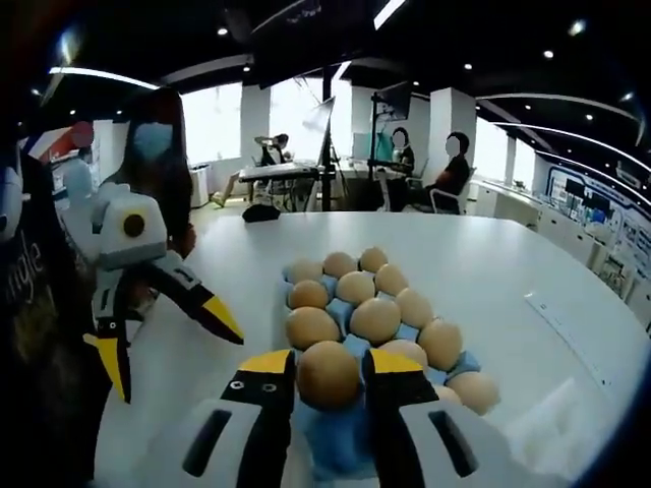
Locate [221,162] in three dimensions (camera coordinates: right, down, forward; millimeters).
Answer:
(-2362, -1967, 3971)

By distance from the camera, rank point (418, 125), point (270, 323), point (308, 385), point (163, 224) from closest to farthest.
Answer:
point (308, 385) < point (163, 224) < point (270, 323) < point (418, 125)

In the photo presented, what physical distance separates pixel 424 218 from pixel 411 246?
0.25 meters

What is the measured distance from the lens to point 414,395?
6.4cm

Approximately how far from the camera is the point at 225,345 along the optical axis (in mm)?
188

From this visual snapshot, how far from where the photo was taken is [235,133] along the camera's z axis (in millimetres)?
3805

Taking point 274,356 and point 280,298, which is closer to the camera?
point 274,356

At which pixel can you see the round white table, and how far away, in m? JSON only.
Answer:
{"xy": [488, 254], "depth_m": 0.396}

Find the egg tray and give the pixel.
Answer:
(336, 452)

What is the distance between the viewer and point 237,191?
13.514ft

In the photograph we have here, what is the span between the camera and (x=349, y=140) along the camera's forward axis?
4137 mm

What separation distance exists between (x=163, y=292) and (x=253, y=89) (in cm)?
507.7

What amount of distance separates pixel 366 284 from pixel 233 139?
16.000ft

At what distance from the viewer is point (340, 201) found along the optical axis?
2518mm

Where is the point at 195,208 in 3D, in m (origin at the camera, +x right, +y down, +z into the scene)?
(-2.556, -0.826, 3.482)

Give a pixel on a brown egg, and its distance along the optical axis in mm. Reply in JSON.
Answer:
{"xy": [329, 374], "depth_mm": 116}

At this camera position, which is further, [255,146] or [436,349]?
[255,146]

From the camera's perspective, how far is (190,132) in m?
3.50

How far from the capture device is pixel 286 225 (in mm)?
505

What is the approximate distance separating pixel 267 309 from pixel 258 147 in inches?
183.90
